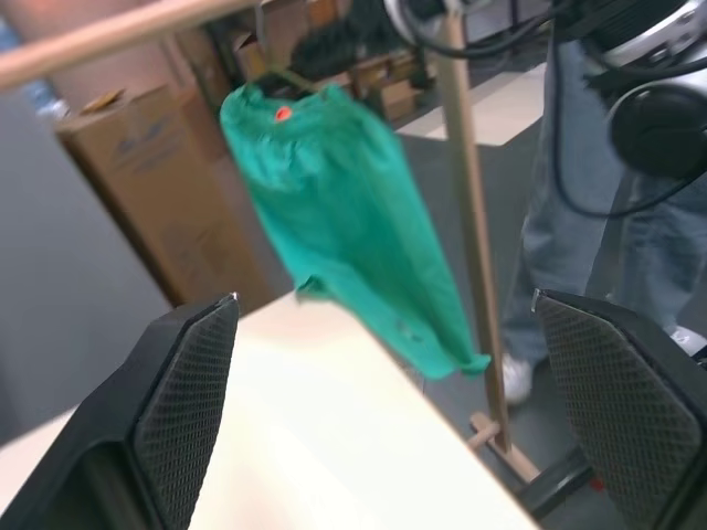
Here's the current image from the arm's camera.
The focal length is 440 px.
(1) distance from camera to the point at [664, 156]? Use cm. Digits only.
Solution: 28.0
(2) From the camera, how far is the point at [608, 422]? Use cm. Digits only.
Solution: 7.5
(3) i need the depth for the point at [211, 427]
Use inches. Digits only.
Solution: 3.3
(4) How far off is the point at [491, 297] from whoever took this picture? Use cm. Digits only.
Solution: 72.9
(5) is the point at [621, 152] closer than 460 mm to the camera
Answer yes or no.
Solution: yes
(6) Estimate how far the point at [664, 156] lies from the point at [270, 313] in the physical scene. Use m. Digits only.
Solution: 0.373
